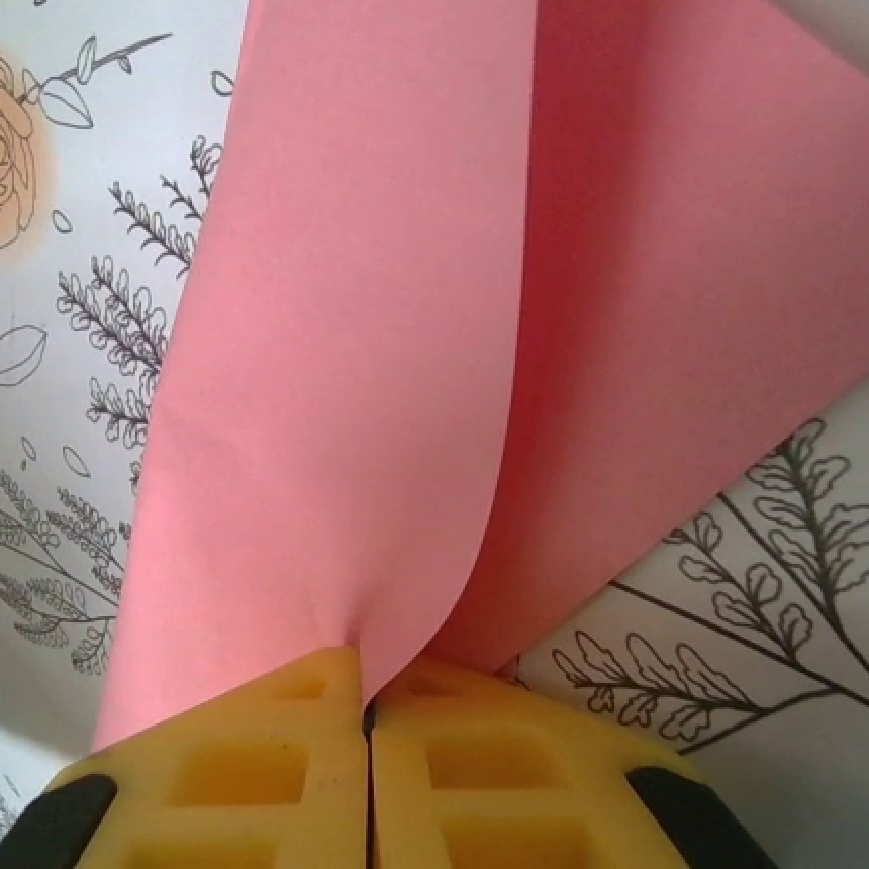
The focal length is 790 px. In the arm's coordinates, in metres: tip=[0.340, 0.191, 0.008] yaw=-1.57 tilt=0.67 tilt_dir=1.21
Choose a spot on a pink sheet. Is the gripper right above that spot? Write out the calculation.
Pink sheet: at (746, 223)
Going straight down, the gripper lands at: (374, 679)
Offset right in the picture: about 0.037 m
Offset up in the picture: about 0.053 m
Picture right, in the arm's axes = (cos(yaw), sin(yaw)) = (cos(-1.57), sin(-1.57)) = (0.001, -1.000)
Picture up, in the arm's axes = (-sin(yaw), cos(yaw)) = (1.000, 0.001)
Move = offset right * picture right + offset up * picture up = 0.037 * (0.001, -1.000) + 0.053 * (1.000, 0.001) = (0.053, -0.037) m
New position = tip + move = (0.340, 0.191) + (0.053, -0.037) = (0.393, 0.154) m
Distance to move = sqrt(0.053^2 + (-0.037)^2) = 0.065 m
Lined up (within 0.02 m)? 0.065 >= 0.02, so no
